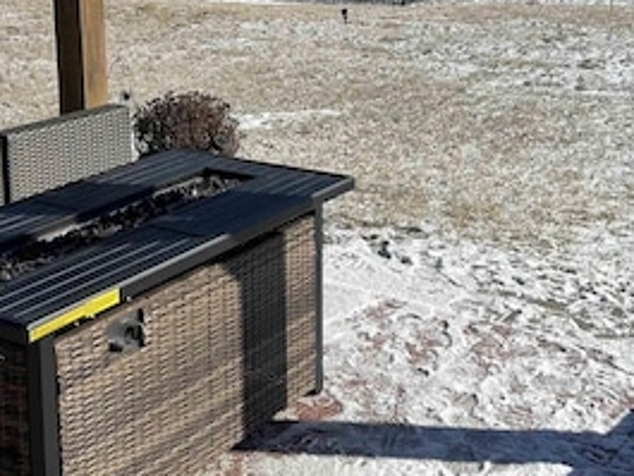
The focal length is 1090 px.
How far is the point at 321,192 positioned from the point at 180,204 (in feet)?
2.00

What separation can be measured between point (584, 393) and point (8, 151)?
310 cm

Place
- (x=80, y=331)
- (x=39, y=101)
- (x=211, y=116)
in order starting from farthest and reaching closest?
(x=39, y=101)
(x=211, y=116)
(x=80, y=331)

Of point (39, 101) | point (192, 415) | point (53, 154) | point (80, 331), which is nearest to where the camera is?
point (80, 331)

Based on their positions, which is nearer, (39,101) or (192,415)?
(192,415)

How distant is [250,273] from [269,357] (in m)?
0.44

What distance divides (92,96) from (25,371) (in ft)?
10.1

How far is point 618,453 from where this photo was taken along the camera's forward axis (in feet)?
15.2

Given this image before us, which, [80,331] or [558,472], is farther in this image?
[558,472]

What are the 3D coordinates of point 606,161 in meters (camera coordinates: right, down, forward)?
(2.30, -0.62, 8.86)

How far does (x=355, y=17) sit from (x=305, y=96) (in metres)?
5.80

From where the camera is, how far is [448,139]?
957cm

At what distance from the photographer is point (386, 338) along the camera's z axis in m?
5.62

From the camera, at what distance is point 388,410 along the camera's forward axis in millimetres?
4933

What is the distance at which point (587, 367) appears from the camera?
536 cm

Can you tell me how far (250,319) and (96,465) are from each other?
0.93 m

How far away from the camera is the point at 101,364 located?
12.2ft

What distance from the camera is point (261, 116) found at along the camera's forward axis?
34.1 ft

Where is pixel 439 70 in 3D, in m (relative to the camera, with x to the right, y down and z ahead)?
(1.40, -1.93, 12.54)

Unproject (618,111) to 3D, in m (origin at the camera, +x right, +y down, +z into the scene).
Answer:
(2.85, -1.22, 10.48)

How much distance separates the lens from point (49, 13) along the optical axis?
16.5 meters

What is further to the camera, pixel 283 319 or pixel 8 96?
pixel 8 96

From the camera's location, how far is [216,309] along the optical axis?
426 cm
